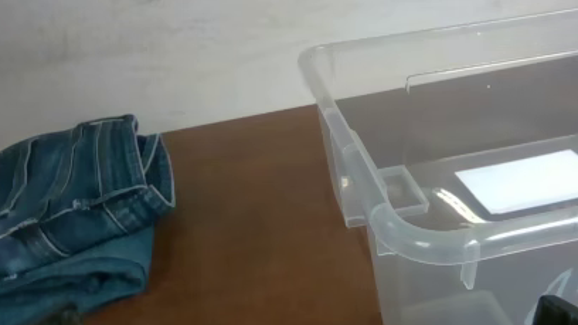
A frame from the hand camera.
| pixel (111,256) depth from viewpoint | 13.5 in |
| pixel (330,256) distance to camera | 14.5 in |
| viewer distance to pixel (276,203) | 17.5 in |
| est. distance pixel (166,56) to pixel (330,256) | 13.6 in |
| pixel (309,234) depth | 15.6 in |
| more remote of pixel (184,20) and pixel (258,271) | pixel (184,20) |
| pixel (166,56) z-depth | 22.6 in |
| dist pixel (309,234) to pixel (184,20) | 12.5 in |
